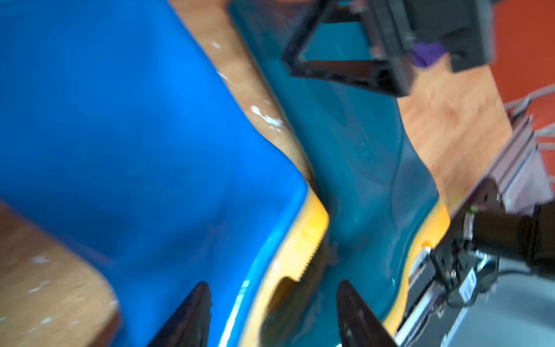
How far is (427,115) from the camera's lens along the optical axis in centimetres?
32.5

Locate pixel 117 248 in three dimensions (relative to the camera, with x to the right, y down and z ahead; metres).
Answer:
(-0.104, 0.046, 0.144)

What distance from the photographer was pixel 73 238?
14.1 cm

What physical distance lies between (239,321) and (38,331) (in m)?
0.135

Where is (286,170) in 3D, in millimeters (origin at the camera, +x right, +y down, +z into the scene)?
(7, -3, 173)

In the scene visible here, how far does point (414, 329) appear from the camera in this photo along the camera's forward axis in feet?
0.958

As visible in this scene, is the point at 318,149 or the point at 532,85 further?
the point at 532,85

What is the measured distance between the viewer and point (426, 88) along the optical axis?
32.7cm

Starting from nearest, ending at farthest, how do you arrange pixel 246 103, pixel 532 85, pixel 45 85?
1. pixel 45 85
2. pixel 246 103
3. pixel 532 85

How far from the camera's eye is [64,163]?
0.138 m

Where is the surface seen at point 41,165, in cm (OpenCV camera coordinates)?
(-14.7, -0.5, 13.4)

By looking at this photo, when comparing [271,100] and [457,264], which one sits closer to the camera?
[271,100]

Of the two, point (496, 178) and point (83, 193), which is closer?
point (83, 193)

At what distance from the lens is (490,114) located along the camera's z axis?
400 millimetres

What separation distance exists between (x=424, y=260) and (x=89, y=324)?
36.3 cm

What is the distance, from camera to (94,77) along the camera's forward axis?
0.464 feet

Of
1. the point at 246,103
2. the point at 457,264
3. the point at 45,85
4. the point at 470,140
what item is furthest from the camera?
the point at 470,140

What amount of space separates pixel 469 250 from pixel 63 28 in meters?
0.492

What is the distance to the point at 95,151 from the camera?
143 mm

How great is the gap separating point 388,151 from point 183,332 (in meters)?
0.222

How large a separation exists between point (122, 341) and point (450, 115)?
0.464 m

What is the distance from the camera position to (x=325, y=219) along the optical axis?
0.585 ft

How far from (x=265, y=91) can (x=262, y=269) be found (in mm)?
152
